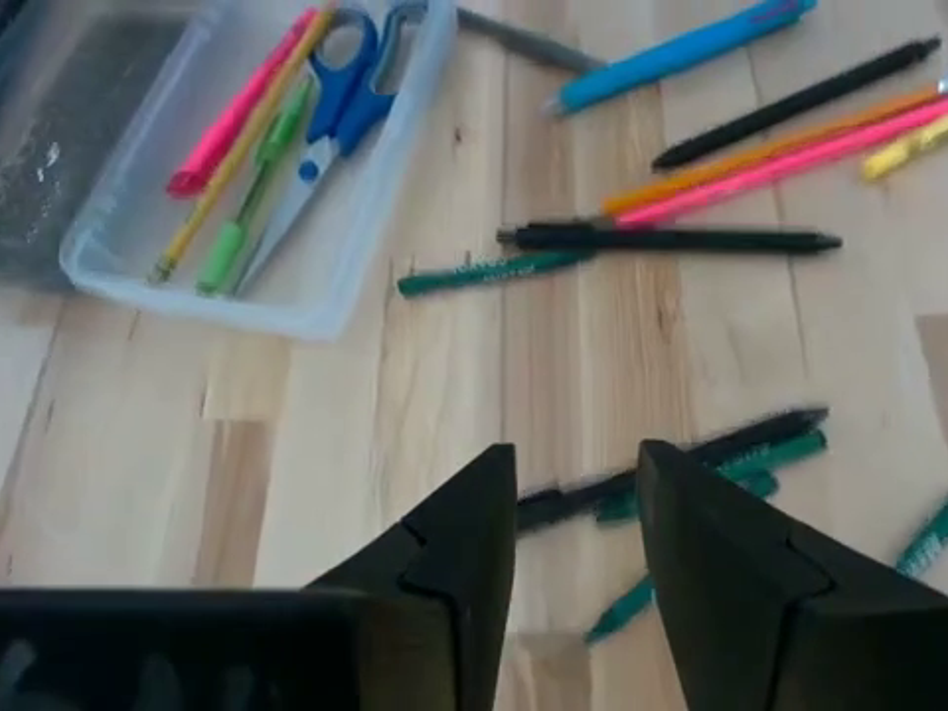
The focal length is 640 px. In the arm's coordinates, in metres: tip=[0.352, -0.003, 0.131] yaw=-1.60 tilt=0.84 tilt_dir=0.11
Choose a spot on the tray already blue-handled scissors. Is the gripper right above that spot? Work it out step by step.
Tray already blue-handled scissors: pixel (352, 107)
Where the gripper would land: (609, 590)
Gap right in the picture: about -0.115 m
Gap up in the picture: about 0.233 m
Picture right, in the arm's axes = (cos(yaw), sin(yaw)) = (cos(-1.60), sin(-1.60)) = (-0.029, -1.000)
Picture up, in the arm's axes = (-sin(yaw), cos(yaw)) = (1.000, -0.029)
Move = gap right * picture right + gap up * picture up = -0.115 * (-0.029, -1.000) + 0.233 * (1.000, -0.029) = (0.236, 0.108) m
Target = tip + move = (0.352, -0.003) + (0.236, 0.108) = (0.588, 0.105) m
Distance to move = sqrt(0.236^2 + 0.108^2) = 0.260 m
Lined up (within 0.02 m)? 0.260 >= 0.02, so no
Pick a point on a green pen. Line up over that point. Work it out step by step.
Green pen: pixel (216, 277)
Where the gripper would land: (609, 590)
Gap right in the picture: about -0.170 m
Gap up in the picture: about 0.137 m
Picture right, in the arm's axes = (cos(yaw), sin(yaw)) = (cos(-1.60), sin(-1.60)) = (-0.029, -1.000)
Picture up, in the arm's axes = (-sin(yaw), cos(yaw)) = (1.000, -0.029)
Move = gap right * picture right + gap up * picture up = -0.170 * (-0.029, -1.000) + 0.137 * (1.000, -0.029) = (0.142, 0.166) m
Target = tip + move = (0.352, -0.003) + (0.142, 0.166) = (0.494, 0.163) m
Distance to move = sqrt(0.142^2 + 0.166^2) = 0.218 m
Lined up already (within 0.02 m)? 0.218 >= 0.02, so no
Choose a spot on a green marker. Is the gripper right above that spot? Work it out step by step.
Green marker: pixel (919, 555)
Where the gripper would land: (609, 590)
Gap right in the picture: about 0.104 m
Gap up in the picture: about 0.008 m
Picture right, in the arm's axes = (cos(yaw), sin(yaw)) = (cos(-1.60), sin(-1.60)) = (-0.029, -1.000)
Picture up, in the arm's axes = (-sin(yaw), cos(yaw)) = (1.000, -0.029)
Move = gap right * picture right + gap up * picture up = 0.104 * (-0.029, -1.000) + 0.008 * (1.000, -0.029) = (0.005, -0.104) m
Target = tip + move = (0.352, -0.003) + (0.005, -0.104) = (0.357, -0.107) m
Distance to move = sqrt(0.005^2 + (-0.104)^2) = 0.104 m
Lined up (within 0.02 m)? 0.104 >= 0.02, so no
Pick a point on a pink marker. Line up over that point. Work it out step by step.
Pink marker: pixel (887, 129)
Where the gripper would land: (609, 590)
Gap right in the picture: about 0.134 m
Gap up in the picture: about 0.187 m
Picture right, in the arm's axes = (cos(yaw), sin(yaw)) = (cos(-1.60), sin(-1.60)) = (-0.029, -1.000)
Picture up, in the arm's axes = (-sin(yaw), cos(yaw)) = (1.000, -0.029)
Move = gap right * picture right + gap up * picture up = 0.134 * (-0.029, -1.000) + 0.187 * (1.000, -0.029) = (0.183, -0.139) m
Target = tip + move = (0.352, -0.003) + (0.183, -0.139) = (0.535, -0.142) m
Distance to move = sqrt(0.183^2 + (-0.139)^2) = 0.230 m
Lined up already (within 0.02 m)? 0.230 >= 0.02, so no
